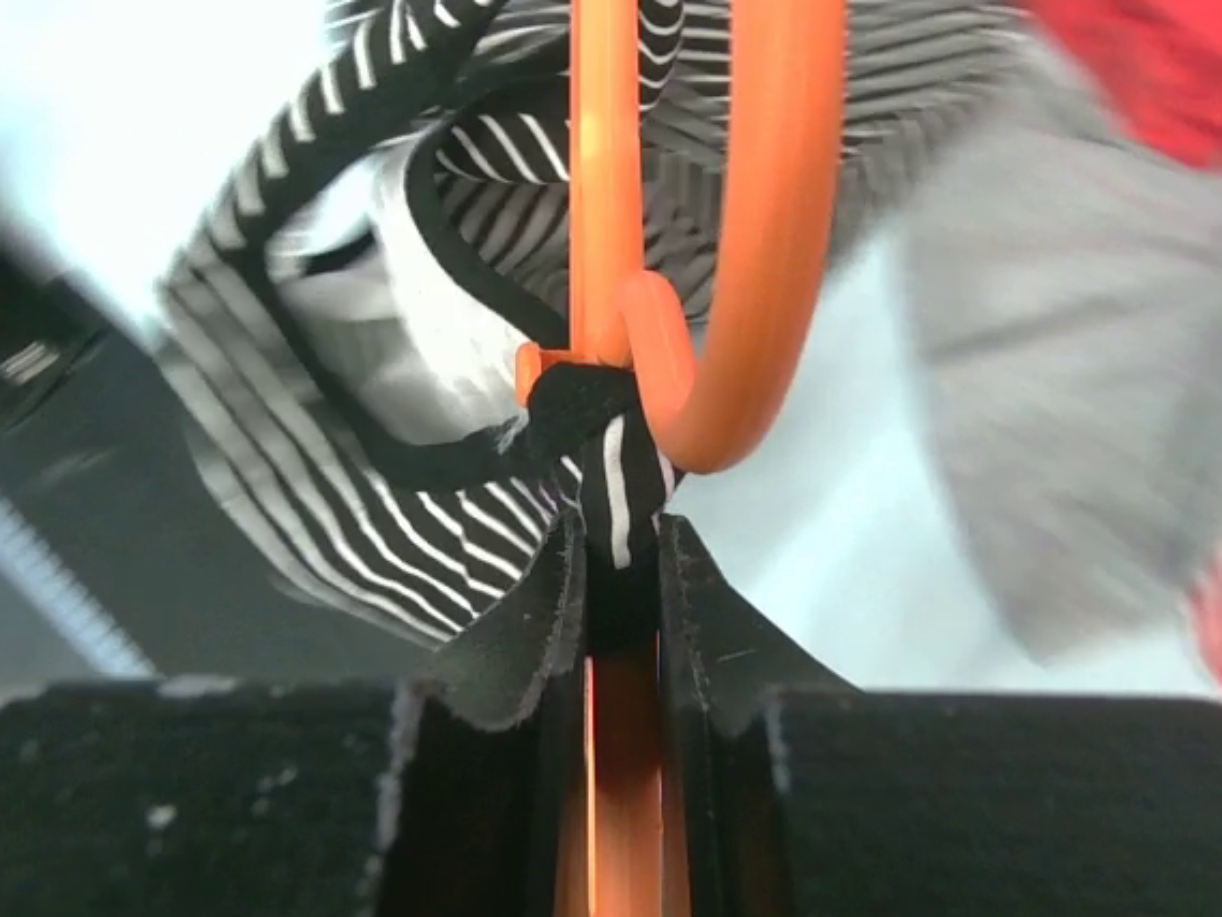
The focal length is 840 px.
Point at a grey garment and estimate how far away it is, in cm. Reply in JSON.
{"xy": [1109, 301], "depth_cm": 32.7}
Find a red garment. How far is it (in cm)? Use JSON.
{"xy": [1186, 11], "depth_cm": 30.8}
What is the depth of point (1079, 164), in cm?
34.4
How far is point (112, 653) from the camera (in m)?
0.40
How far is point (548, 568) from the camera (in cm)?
11.3
